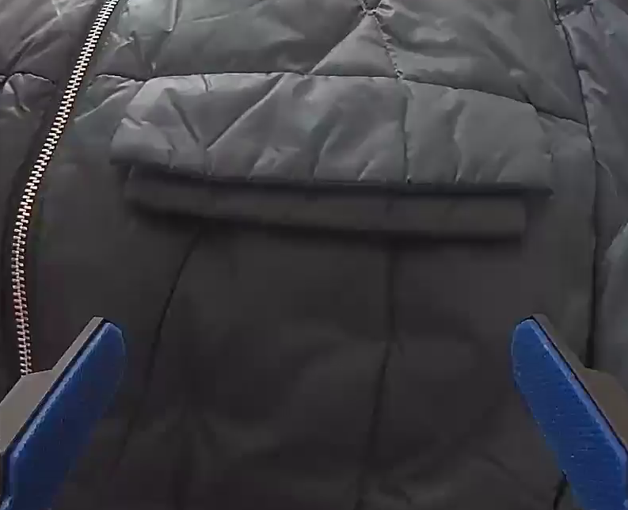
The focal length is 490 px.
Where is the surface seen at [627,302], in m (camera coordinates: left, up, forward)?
(-0.102, -0.019, 0.137)

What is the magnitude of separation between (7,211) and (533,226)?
17.1 cm

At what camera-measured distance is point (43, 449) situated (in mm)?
75

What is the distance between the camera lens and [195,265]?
0.470ft

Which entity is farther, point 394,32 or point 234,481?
point 394,32

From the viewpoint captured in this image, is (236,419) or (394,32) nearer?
(236,419)

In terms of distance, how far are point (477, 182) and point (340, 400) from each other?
0.249 feet

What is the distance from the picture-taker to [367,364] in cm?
13.8

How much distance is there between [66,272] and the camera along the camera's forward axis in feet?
0.456

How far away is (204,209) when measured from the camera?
14.3 cm

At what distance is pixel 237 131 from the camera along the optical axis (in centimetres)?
14.7

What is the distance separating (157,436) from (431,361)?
0.279 feet

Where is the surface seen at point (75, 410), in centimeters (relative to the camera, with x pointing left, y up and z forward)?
(4.9, -3.3, 8.9)

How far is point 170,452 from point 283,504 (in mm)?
37

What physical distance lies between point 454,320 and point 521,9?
0.144 metres

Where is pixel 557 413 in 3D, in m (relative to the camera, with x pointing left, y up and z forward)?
(-0.047, -0.033, 0.085)

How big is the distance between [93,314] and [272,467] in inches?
2.77

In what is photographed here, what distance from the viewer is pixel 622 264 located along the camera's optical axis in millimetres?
142

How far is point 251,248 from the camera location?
5.68 inches

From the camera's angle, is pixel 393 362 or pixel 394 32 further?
pixel 394 32

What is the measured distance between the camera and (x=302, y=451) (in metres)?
0.136
